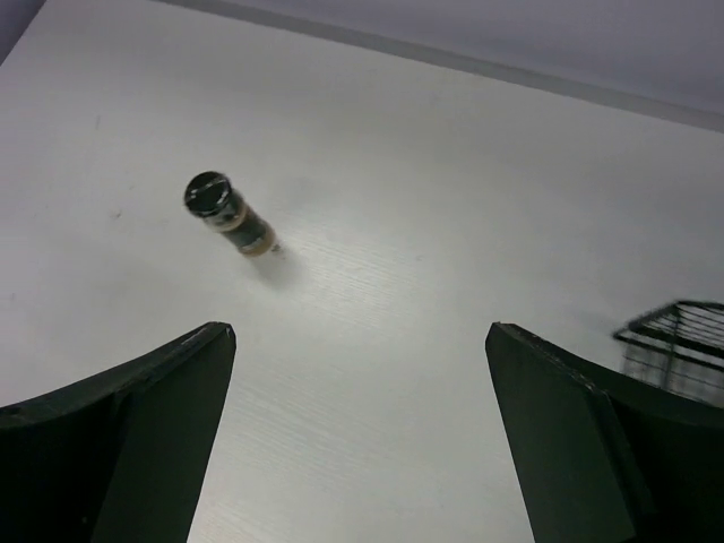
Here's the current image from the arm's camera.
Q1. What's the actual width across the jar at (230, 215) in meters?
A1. 0.035m

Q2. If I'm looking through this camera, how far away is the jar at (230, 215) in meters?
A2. 0.368m

